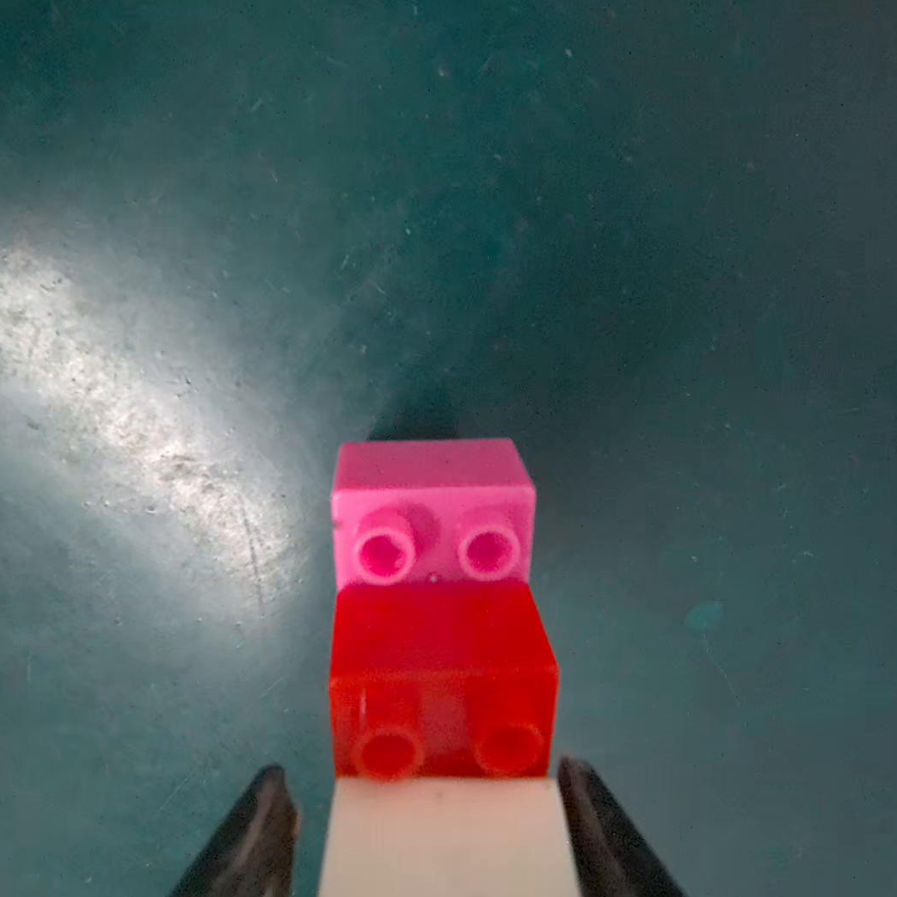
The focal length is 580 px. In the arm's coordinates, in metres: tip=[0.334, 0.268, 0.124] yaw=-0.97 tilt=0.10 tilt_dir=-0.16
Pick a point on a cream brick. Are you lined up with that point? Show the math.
Cream brick: at (450, 869)
Where the gripper would land: (390, 495)
Offset right in the picture ≈ 0.004 m
Offset up in the picture ≈ 0.009 m (as if seen from straight overhead; perspective puts the point's pixel below the landing spot)
Picture right, in the arm's axes = (cos(yaw), sin(yaw)) = (cos(-0.97), sin(-0.97)) = (0.565, -0.825)
Picture up, in the arm's axes = (-sin(yaw), cos(yaw)) = (0.825, 0.565)
Move = offset right · picture right + offset up · picture up = 0.004 · (0.565, -0.825) + 0.009 · (0.825, 0.565) = (0.010, 0.002) m
New position = tip + move = (0.334, 0.268) + (0.010, 0.002) = (0.344, 0.270) m
Distance to move = √(0.010² + 0.002²) = 0.010 m
Lined up (within 0.02 m)? 0.010 < 0.02, so yes
